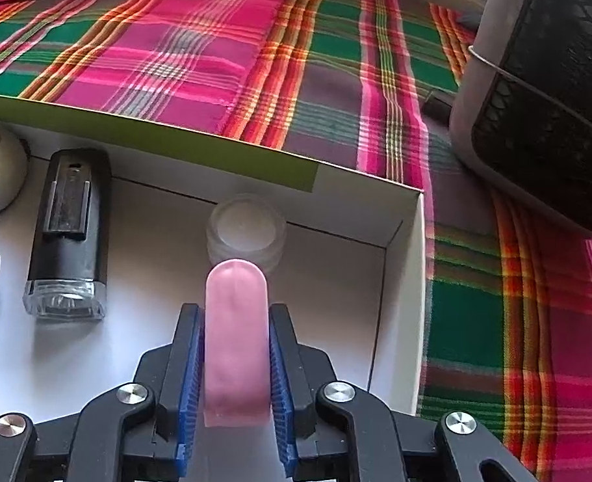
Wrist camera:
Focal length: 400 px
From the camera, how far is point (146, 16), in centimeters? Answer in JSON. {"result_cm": 25.5}
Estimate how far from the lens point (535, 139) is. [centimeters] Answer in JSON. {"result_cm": 15.8}
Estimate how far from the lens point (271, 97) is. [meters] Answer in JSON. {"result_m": 0.210}
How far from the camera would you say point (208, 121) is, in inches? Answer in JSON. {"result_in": 7.5}
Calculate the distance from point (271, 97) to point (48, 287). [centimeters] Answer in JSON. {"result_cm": 15.4}
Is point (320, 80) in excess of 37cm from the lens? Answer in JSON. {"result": false}
